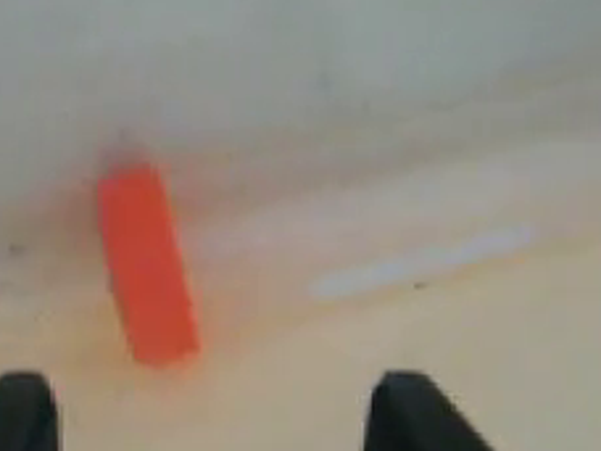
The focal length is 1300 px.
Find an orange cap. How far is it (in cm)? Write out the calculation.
Position in the image: (146, 265)
Opposite edges: (122, 164), (168, 364)
Apparent size = sqrt((168 - 122)**2 + (364 - 164)**2) = 205 px
Actual size ~ 3.8 cm
Distance from the camera = focal length * actual size / apparent size = 1300 * 3.8 / 205 = 24.1 cm
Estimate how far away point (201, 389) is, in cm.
26.1
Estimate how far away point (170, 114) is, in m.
0.241
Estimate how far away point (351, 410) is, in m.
0.268
